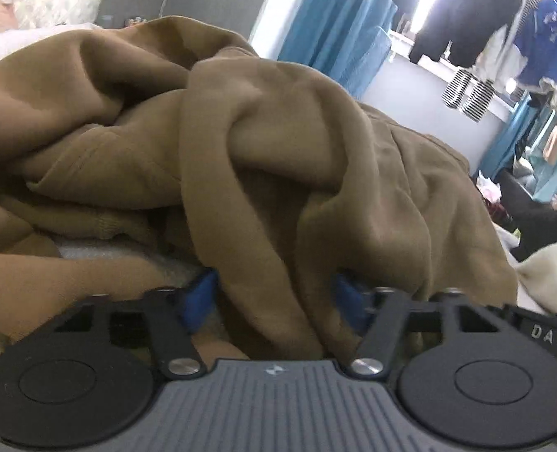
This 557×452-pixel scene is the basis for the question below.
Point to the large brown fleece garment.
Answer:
(260, 141)

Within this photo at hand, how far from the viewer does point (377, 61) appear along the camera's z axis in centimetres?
132.4

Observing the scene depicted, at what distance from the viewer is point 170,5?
1039 mm

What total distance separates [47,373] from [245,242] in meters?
0.10

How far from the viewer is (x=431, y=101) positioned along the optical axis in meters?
1.94

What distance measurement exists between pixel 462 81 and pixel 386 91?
1.853 feet

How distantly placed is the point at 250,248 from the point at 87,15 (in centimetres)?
105.6

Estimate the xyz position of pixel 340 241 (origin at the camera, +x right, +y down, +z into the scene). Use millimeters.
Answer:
(30, 8, 147)

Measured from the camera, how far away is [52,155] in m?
0.17

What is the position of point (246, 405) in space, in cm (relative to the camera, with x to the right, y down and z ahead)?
(-0.7, 3.7, 5.6)

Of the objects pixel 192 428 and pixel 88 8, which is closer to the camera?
pixel 192 428

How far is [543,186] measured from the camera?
1.18 meters

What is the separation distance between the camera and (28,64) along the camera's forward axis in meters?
0.14

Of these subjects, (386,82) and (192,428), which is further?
(386,82)

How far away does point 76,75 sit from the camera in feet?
0.55

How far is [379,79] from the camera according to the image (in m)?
1.93

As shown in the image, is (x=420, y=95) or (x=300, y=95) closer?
(x=300, y=95)

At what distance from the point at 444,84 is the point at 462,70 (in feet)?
0.86
